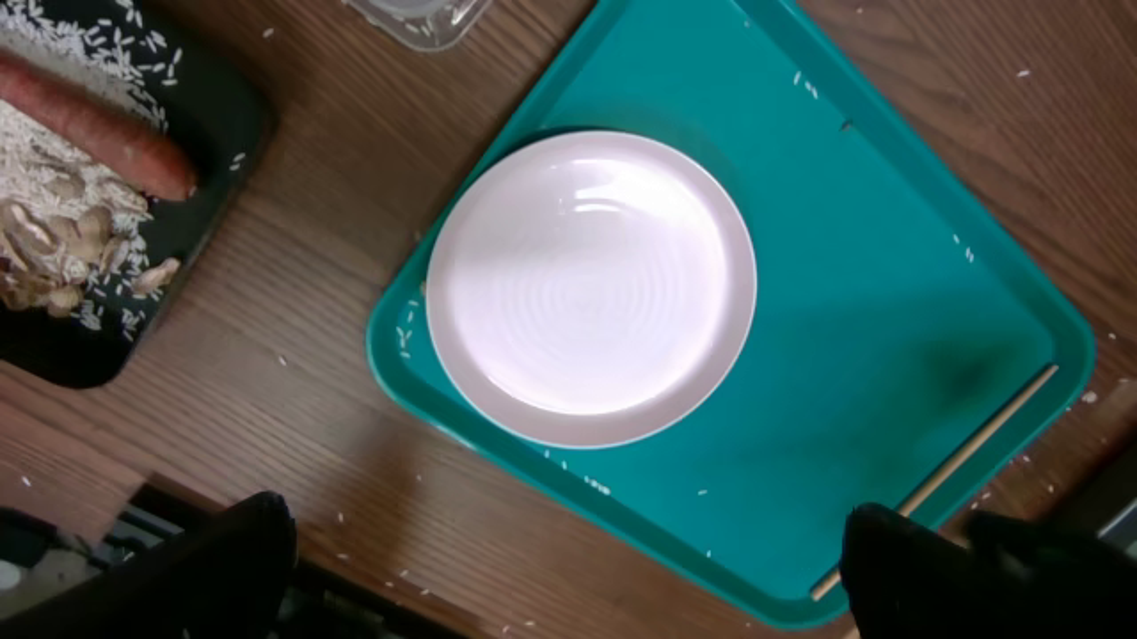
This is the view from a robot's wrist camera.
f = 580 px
(1) The carrot: which way does the tray @ <914, 320> have to move to get there, right or left?
Solution: left
(2) To get the carrot to the white dish @ <594, 272>, which way does it have to go in the frame: down or up?
Solution: down
(3) Find the tray @ <914, 320> in the image. Is the white dish @ <594, 272> to the right or left of it?
Solution: left
(4) The carrot doesn't move, so does the tray @ <914, 320> have to travel farther from the camera or closer to the camera to get to it?
Solution: closer
(5) Is the white dish @ <594, 272> more than 15 centimetres wide? (Y/N)
Solution: Y
(6) Which vertical direction in the frame gets the carrot over to the tray @ <914, 320>?
Solution: down
